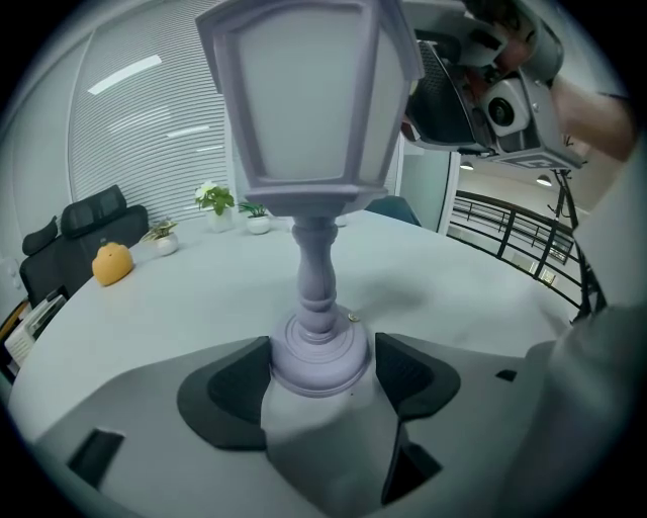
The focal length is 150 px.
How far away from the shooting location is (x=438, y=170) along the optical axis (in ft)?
4.52

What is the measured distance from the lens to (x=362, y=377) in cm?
8.6

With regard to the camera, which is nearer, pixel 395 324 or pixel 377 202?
pixel 395 324

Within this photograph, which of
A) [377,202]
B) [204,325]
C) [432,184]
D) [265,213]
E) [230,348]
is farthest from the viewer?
[432,184]

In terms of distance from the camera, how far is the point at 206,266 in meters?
0.22

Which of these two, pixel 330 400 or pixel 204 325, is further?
pixel 204 325

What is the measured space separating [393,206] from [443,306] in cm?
88.1

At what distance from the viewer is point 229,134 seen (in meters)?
0.54

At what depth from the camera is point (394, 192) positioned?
1.08 meters

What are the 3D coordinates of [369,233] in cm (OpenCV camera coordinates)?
(11.6, -6.8, 37.8)

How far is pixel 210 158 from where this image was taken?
0.56 meters

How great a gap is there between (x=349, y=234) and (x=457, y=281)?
25.0cm

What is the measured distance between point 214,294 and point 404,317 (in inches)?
8.49

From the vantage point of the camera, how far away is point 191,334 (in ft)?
0.36

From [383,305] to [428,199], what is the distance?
80.26 inches

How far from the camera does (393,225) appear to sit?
0.47m

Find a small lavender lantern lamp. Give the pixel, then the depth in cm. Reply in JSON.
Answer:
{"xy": [313, 133], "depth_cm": 3.8}

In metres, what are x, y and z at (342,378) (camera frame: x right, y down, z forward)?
(0.011, 0.071, 0.076)
